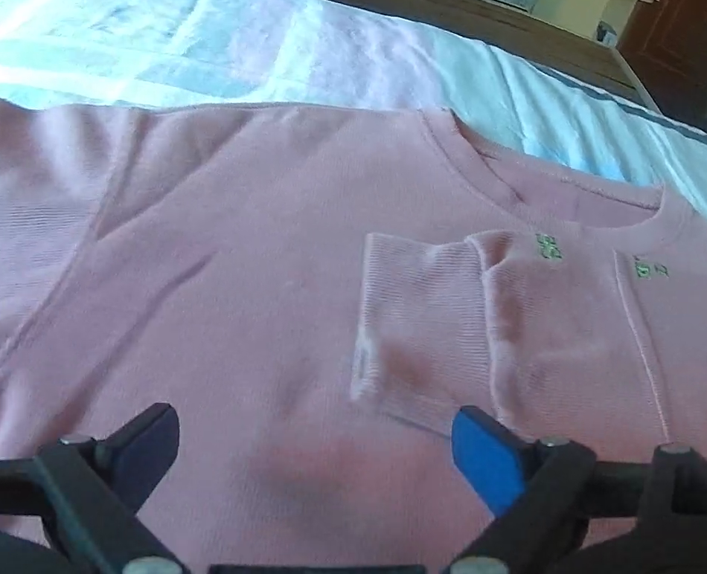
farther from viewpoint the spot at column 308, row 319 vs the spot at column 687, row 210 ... The spot at column 687, row 210.
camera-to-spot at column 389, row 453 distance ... 0.190 meters.
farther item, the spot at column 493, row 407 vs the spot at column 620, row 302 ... The spot at column 620, row 302.
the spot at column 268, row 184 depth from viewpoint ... 0.267 meters.
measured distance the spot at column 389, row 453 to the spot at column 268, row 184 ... 0.144 meters.
